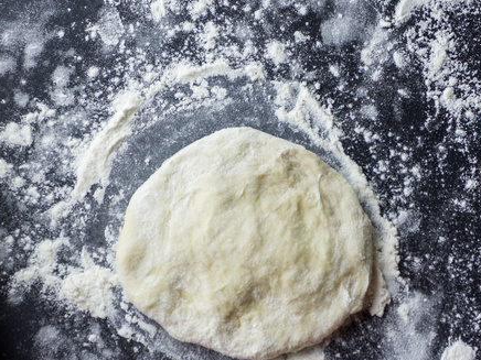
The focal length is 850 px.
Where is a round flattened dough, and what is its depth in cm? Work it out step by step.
Position in the image: (246, 247)
Endpoints: (120, 231), (372, 262)
Apparent span = sqrt((372 - 120)^2 + (262 - 231)^2) = 254 px
Real span: about 10.3 cm
Depth = focal length * real span / apparent span = 850 * 10.3 / 254 = 34.5 cm
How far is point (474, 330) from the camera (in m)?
0.361
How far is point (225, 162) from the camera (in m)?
0.351
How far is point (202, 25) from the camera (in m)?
0.376
